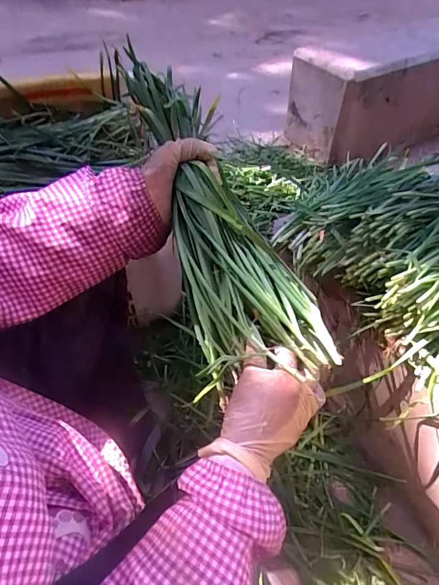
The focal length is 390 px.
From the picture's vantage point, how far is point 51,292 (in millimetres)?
387

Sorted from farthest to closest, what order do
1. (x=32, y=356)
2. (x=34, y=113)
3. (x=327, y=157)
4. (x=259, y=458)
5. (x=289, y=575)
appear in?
(x=327, y=157) → (x=34, y=113) → (x=289, y=575) → (x=32, y=356) → (x=259, y=458)

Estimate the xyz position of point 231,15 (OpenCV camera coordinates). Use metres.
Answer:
(0.046, -1.066, 1.485)

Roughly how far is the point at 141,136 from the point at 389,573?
0.846 m

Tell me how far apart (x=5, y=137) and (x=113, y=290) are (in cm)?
45.6

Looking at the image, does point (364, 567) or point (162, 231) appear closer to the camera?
point (162, 231)

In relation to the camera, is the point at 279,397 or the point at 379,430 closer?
the point at 279,397

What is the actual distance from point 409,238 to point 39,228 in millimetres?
429

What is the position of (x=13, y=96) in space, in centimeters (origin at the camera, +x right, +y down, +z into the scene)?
(-39.5, -37.6, 73.9)

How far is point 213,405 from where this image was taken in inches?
27.51

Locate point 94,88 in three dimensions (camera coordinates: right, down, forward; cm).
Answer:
(-24.8, -40.5, 76.6)

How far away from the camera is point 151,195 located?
37.9 centimetres

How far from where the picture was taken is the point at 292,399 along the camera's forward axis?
1.071 ft

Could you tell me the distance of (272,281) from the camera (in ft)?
1.265

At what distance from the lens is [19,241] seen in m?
0.363

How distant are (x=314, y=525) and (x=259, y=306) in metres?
0.434

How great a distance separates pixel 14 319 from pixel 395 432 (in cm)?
57.2

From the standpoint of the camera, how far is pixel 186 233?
381mm

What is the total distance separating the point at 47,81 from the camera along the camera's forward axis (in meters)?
0.749

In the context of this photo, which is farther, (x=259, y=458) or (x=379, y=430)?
(x=379, y=430)

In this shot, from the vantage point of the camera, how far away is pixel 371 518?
609 mm

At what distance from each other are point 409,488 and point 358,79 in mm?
1115

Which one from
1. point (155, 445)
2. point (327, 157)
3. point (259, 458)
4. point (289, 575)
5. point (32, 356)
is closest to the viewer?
point (259, 458)
